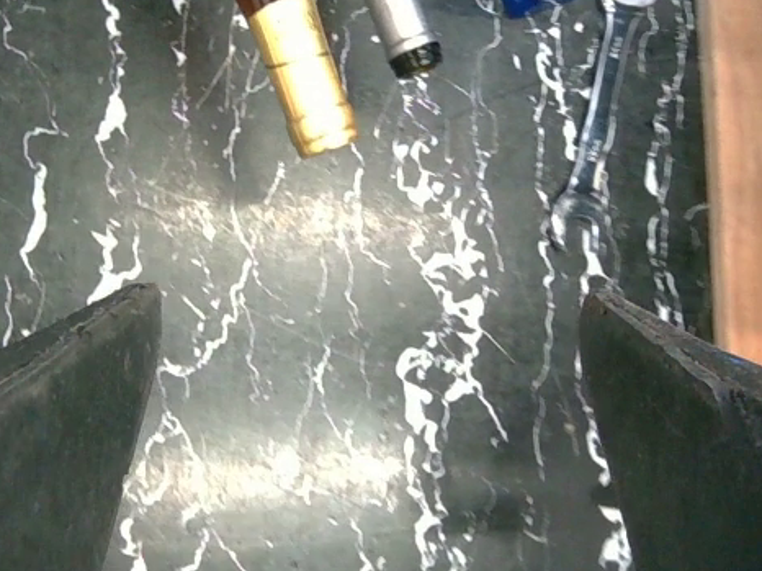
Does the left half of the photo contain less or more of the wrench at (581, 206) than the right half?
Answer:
less
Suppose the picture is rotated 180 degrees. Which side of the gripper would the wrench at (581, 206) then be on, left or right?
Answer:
left
